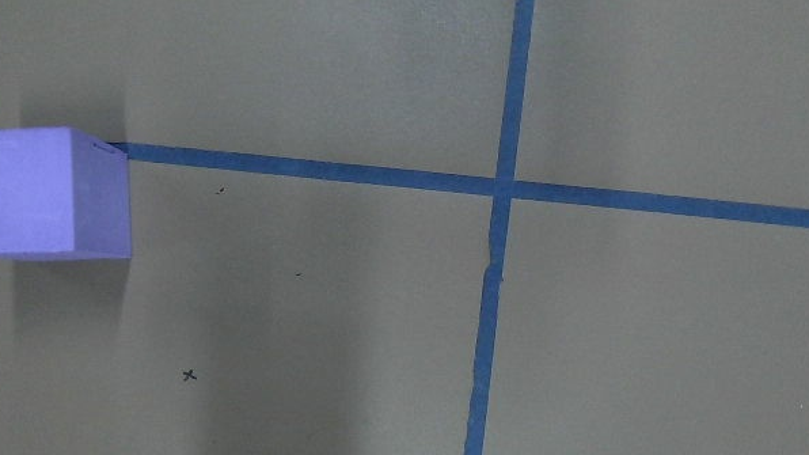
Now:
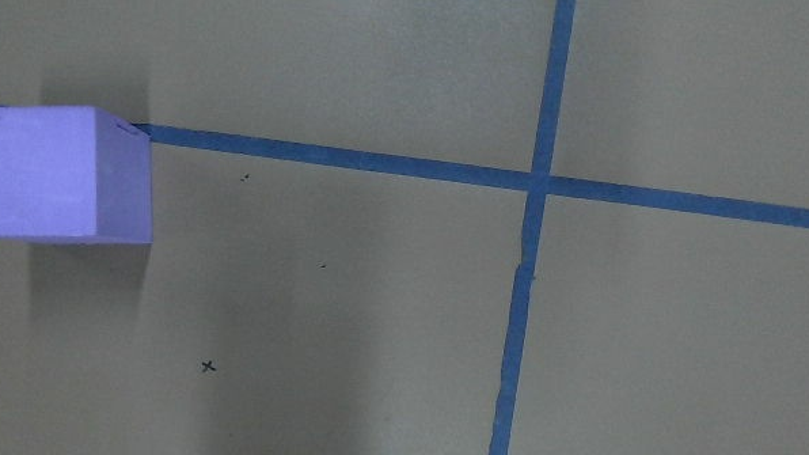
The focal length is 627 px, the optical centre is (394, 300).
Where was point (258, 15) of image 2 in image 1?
[229, 35]
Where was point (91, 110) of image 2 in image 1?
[67, 131]
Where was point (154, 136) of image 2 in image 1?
[131, 154]
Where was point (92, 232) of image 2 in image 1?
[71, 248]
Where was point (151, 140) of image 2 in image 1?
[128, 158]
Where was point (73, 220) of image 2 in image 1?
[52, 237]
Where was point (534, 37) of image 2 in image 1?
[494, 48]
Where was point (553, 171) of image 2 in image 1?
[517, 176]
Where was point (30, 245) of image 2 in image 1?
[12, 263]
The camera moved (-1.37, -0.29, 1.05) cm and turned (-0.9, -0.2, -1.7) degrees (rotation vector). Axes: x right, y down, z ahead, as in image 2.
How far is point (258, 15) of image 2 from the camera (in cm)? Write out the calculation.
Match in image 1: (229, 35)
Lens distortion: small
Without the rotation = (229, 35) rotated by (0.9, 0.2, 1.7) degrees = (238, 19)
Parallax in x = 238 - 258 = -20 px
Pixels from centre = 238 - 394 = -156 px
Depth = (focal length * move right - pixels from centre * move ahead) / parallax = (627 * (-1.37) - (-156) * 1.05) / (-20) = (-858.99 - (-163.8)) / (-20) = -695.19 / (-20) = 34.8 cm
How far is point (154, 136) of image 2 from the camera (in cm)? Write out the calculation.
Match in image 1: (131, 154)
Lens distortion: small
Without the rotation = (131, 154) rotated by (0.9, 0.2, 1.7) degrees = (137, 136)
Parallax in x = 137 - 154 = -17 px
Pixels from centre = 137 - 394 = -257 px
Depth = (focal length * move right - pixels from centre * move ahead) / parallax = (627 * (-1.37) - (-257) * 1.05) / (-17) = (-858.99 - (-269.85)) / (-17) = -589.14 / (-17) = 34.7 cm
